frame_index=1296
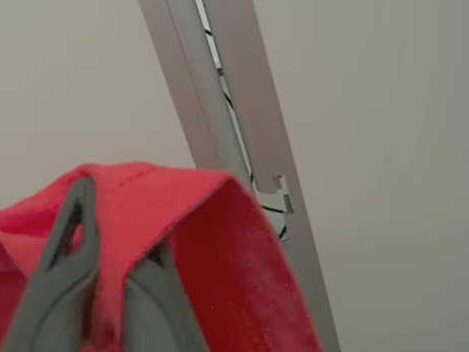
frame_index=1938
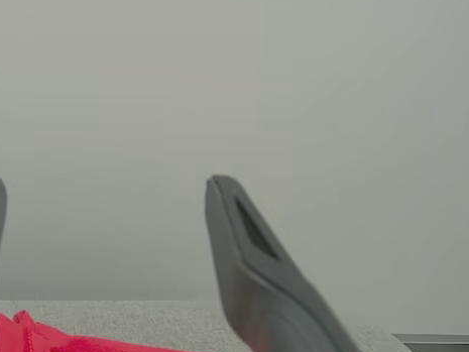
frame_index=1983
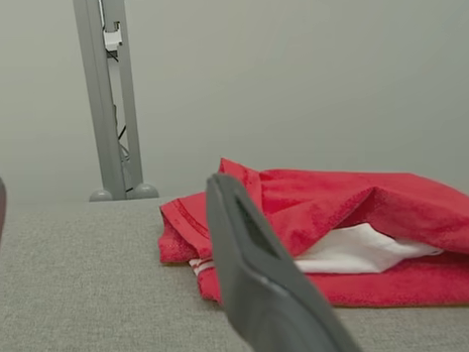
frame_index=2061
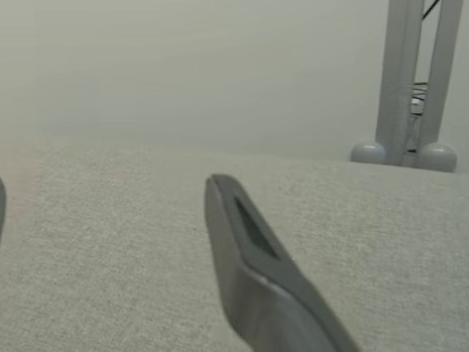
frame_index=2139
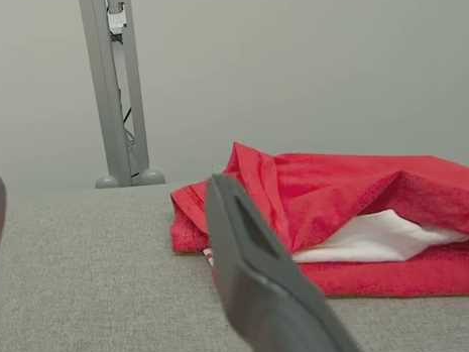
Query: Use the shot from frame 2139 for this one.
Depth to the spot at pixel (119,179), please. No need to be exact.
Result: Approx. 0.78m.
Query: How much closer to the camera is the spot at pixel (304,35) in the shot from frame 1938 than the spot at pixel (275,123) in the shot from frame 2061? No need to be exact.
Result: 0.11m.
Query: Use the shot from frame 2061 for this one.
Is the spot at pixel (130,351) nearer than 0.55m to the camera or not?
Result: Yes.
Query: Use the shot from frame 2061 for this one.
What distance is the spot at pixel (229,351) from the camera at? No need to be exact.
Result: Approx. 0.23m.
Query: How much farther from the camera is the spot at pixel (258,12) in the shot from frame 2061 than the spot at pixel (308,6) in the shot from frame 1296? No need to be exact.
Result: 0.26m.
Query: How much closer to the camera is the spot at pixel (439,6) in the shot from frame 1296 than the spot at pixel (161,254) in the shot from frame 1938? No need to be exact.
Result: 0.35m.
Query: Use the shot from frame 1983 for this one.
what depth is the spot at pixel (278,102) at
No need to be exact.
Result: Approx. 0.77m.
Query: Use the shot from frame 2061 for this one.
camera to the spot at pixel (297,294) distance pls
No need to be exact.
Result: Approx. 0.08m.
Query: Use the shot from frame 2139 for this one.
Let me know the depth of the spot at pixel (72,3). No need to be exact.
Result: Approx. 0.64m.
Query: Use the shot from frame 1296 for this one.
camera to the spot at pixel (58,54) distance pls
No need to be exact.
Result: Approx. 0.36m.
